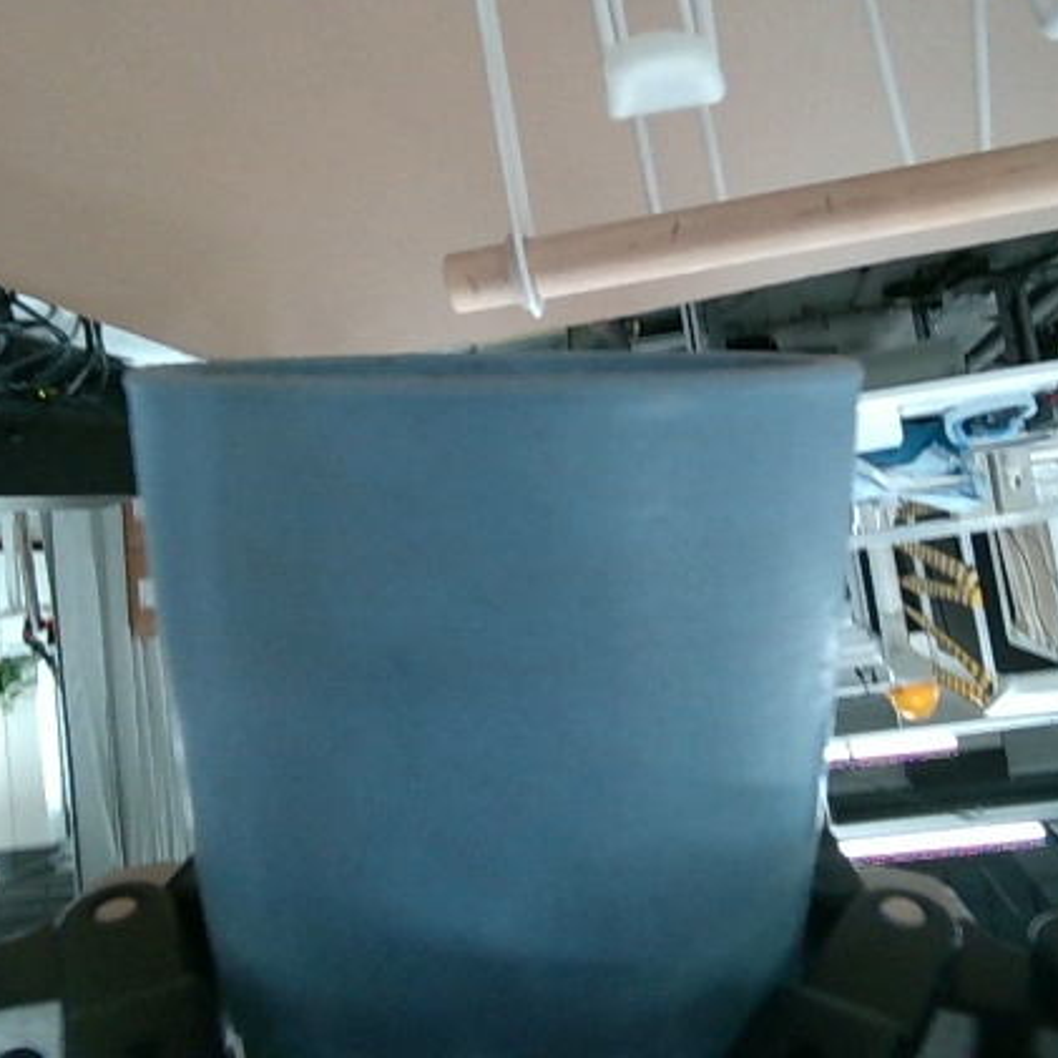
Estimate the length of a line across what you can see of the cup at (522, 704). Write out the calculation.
Actual size ≈ 6.6 cm
Endpoints: (177, 704), (833, 704)
Size in pixels = 833 - 177 = 656 px
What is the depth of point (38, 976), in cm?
10.3
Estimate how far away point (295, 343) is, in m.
0.858
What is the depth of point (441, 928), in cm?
8.7
